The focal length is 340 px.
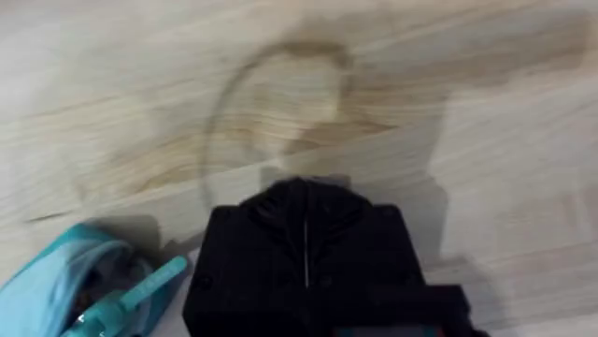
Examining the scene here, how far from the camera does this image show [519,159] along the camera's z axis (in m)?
0.194

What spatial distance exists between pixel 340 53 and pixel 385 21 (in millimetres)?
30

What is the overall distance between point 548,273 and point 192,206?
0.722 ft

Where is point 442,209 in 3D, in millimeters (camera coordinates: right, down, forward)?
(83, 27, 203)

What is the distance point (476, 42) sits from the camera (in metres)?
0.187

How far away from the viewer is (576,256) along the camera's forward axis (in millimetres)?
199

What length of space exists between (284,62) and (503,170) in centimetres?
14.1

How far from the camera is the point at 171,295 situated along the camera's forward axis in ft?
0.752

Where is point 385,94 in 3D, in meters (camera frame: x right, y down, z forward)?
(0.047, -0.040, 0.196)

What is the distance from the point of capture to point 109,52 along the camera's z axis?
0.208 metres

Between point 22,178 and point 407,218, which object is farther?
point 22,178

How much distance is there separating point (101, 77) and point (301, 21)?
0.128 meters

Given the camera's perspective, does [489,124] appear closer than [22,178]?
Yes

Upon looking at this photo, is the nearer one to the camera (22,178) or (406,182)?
(406,182)

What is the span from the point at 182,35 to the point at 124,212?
0.119 m

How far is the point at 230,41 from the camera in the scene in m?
0.200

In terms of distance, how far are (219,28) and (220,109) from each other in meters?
0.047

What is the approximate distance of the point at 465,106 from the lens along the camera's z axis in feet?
0.632

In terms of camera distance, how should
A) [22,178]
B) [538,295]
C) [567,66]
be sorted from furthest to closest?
[22,178] → [538,295] → [567,66]

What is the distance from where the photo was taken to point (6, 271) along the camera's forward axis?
0.784 ft

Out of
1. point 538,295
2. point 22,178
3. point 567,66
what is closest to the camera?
point 567,66

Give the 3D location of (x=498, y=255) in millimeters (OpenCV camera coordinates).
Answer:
(117, 55, 204)

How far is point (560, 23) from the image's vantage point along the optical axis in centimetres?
18.2
